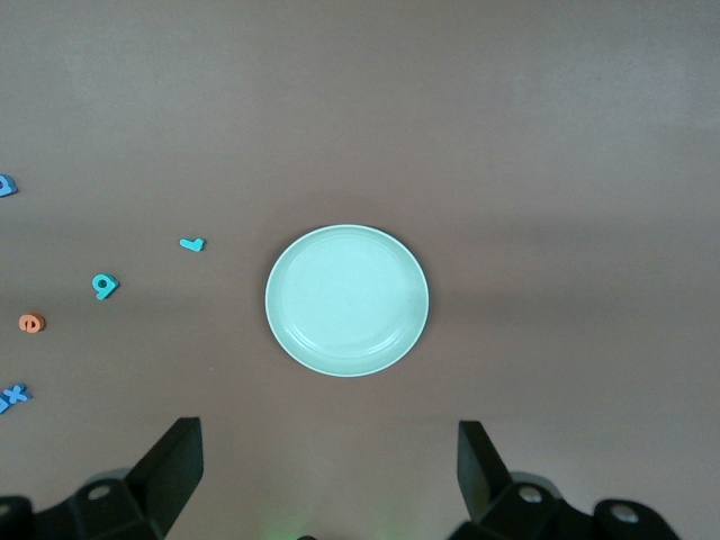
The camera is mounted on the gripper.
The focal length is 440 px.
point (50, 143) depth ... 49.1 cm
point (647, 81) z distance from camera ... 48.0 cm
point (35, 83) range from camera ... 47.3 cm
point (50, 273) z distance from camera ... 53.7 cm
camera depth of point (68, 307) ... 55.1 cm
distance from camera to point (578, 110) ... 48.8 cm
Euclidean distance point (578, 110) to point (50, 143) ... 60.2 cm
